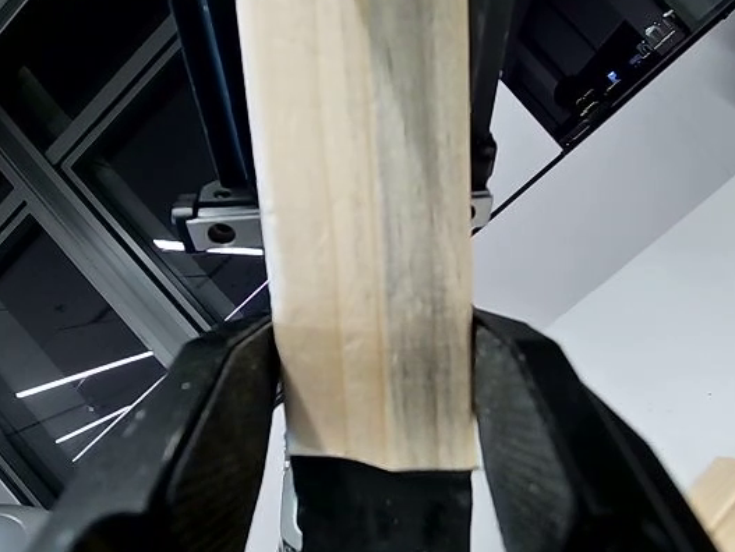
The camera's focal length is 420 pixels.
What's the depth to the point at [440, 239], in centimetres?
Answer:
8 centimetres
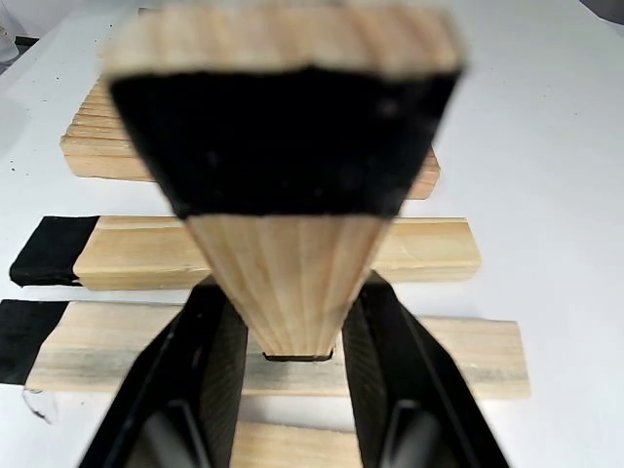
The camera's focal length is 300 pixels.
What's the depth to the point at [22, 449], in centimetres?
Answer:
11 centimetres
